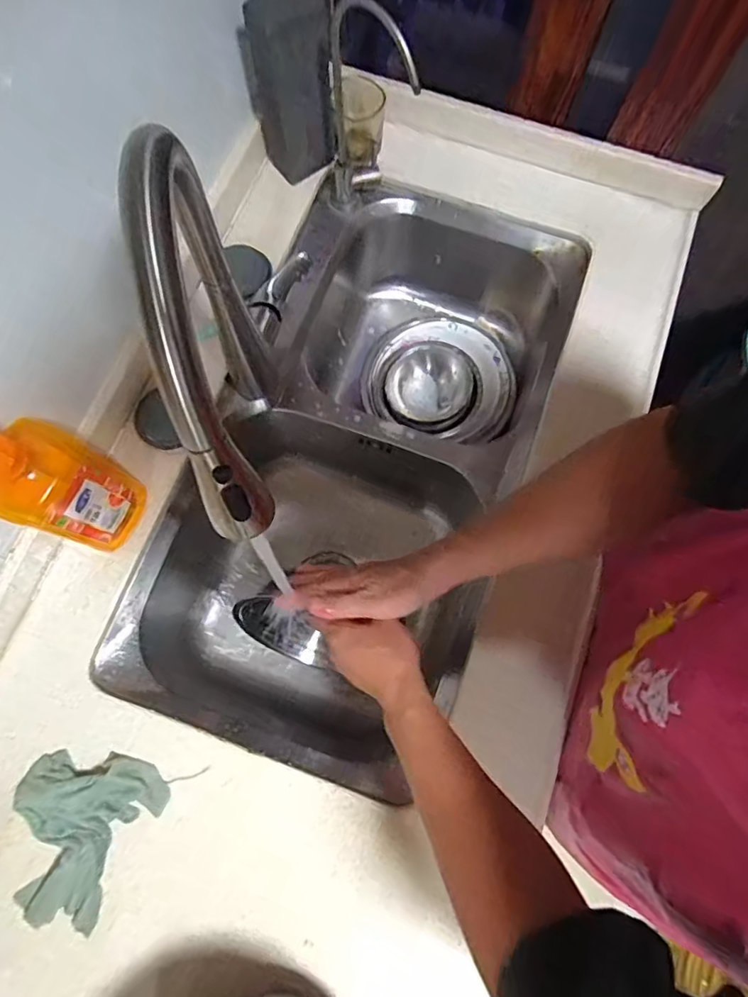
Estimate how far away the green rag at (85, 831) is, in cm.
53.2
